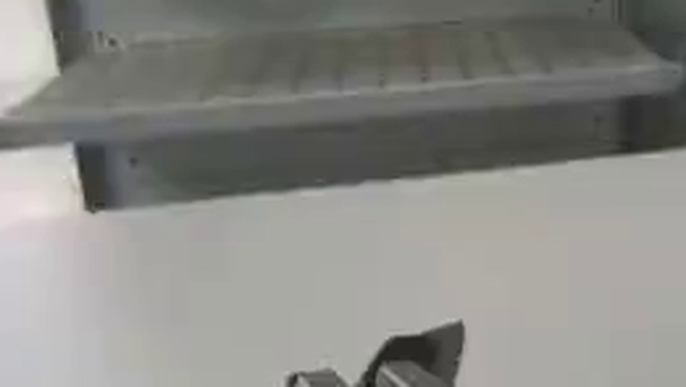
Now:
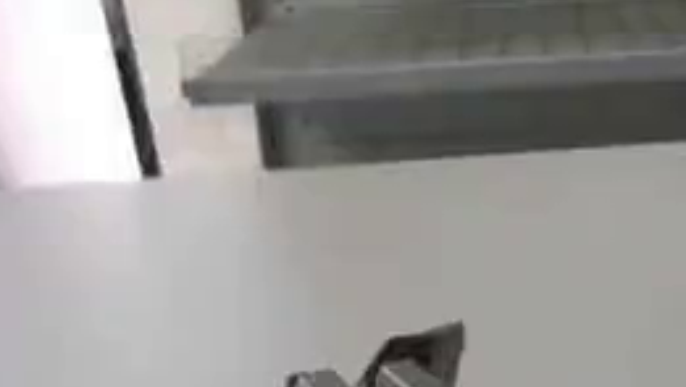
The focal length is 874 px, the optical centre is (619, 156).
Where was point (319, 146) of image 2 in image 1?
[145, 185]
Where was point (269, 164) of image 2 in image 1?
[93, 206]
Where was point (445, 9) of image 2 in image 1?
[279, 41]
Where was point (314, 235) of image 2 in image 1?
[106, 283]
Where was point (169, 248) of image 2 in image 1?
out of view
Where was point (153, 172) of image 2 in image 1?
out of view
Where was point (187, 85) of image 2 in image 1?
out of view
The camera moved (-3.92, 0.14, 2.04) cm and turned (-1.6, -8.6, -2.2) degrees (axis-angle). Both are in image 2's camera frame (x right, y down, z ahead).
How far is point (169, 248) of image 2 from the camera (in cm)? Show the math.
Match in image 1: out of view, so can't triangulate
Depth by eye: about 51.8 cm
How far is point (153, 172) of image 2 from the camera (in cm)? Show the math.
Match in image 1: out of view, so can't triangulate
Depth by eye: about 107.4 cm
